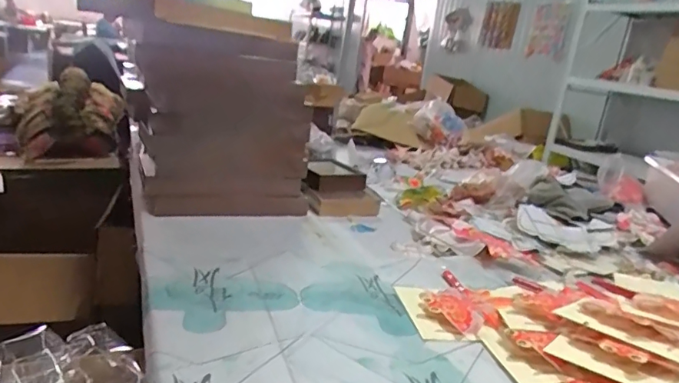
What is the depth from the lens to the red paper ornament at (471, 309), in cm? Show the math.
Edges: (420, 297), (510, 304)
Physical size across the line of sight ≈ 15.2 cm
Size in the image = sqrt((510 - 420)^2 + (304 - 297)^2) = 90 px
Focal length ≈ 500 px
Distance from the camera = focal length * physical size / size in the image = 500 * 15.2 / 90 = 84.4 cm
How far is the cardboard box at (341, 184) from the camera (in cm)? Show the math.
Edges: (306, 198), (380, 198)
Physical size across the line of sight ≈ 18.8 cm
Size in the image = 380 - 306 = 74 px
Distance from the camera = focal length * physical size / size in the image = 500 * 18.8 / 74 = 127.0 cm
